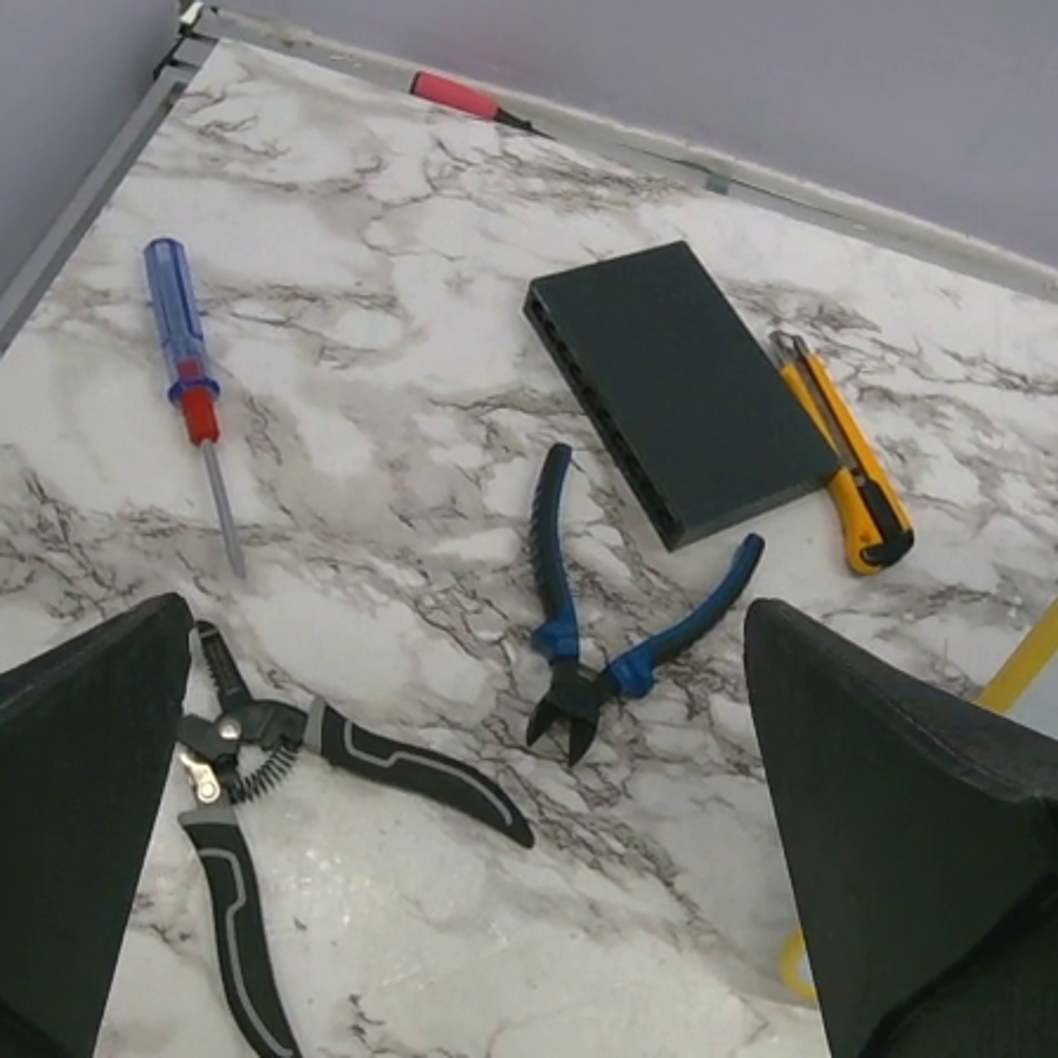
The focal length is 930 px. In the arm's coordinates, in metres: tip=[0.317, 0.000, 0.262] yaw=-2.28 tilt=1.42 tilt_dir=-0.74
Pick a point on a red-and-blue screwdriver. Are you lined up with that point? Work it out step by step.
Red-and-blue screwdriver: at (194, 390)
Where the gripper would land if it went straight down: (371, 875)
Error right in the picture ≈ -0.098 m
Error up in the picture ≈ 0.203 m
Picture right, in the arm's axes = (cos(yaw), sin(yaw)) = (cos(-2.28), sin(-2.28)) = (-0.651, -0.759)
Picture up, in the arm's axes = (-sin(yaw), cos(yaw)) = (0.759, -0.651)
Move = error right × picture right + error up × picture up = -0.098 × (-0.651, -0.759) + 0.203 × (0.759, -0.651) = (0.218, -0.058) m
Target = tip + move = (0.317, 0.000) + (0.218, -0.058) = (0.535, -0.058) m
Distance to move = √(0.218² + (-0.058)²) = 0.226 m
Lined up (within 0.02 m)? 0.226 ≥ 0.02, so no
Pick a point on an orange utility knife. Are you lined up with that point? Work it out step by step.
Orange utility knife: at (874, 525)
Where the gripper would land if it went straight down: (371, 875)
Error right in the picture ≈ 0.234 m
Error up in the picture ≈ 0.168 m
Picture right, in the arm's axes = (cos(yaw), sin(yaw)) = (cos(-2.28), sin(-2.28)) = (-0.651, -0.759)
Picture up, in the arm's axes = (-sin(yaw), cos(yaw)) = (0.759, -0.651)
Move = error right × picture right + error up × picture up = 0.234 × (-0.651, -0.759) + 0.168 × (0.759, -0.651) = (-0.025, -0.287) m
Target = tip + move = (0.317, 0.000) + (-0.025, -0.287) = (0.292, -0.287) m
Distance to move = √((-0.025)² + (-0.287)²) = 0.288 m
Lined up (within 0.02 m)? 0.288 ≥ 0.02, so no
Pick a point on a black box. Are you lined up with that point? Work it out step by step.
Black box: at (707, 433)
Where the gripper would land if it went straight down: (371, 875)
Error right in the picture ≈ 0.148 m
Error up in the picture ≈ 0.207 m
Picture right, in the arm's axes = (cos(yaw), sin(yaw)) = (cos(-2.28), sin(-2.28)) = (-0.651, -0.759)
Picture up, in the arm's axes = (-sin(yaw), cos(yaw)) = (0.759, -0.651)
Move = error right × picture right + error up × picture up = 0.148 × (-0.651, -0.759) + 0.207 × (0.759, -0.651) = (0.061, -0.247) m
Target = tip + move = (0.317, 0.000) + (0.061, -0.247) = (0.378, -0.247) m
Distance to move = √(0.061² + (-0.247)²) = 0.254 m
Lined up (within 0.02 m)? 0.254 ≥ 0.02, so no
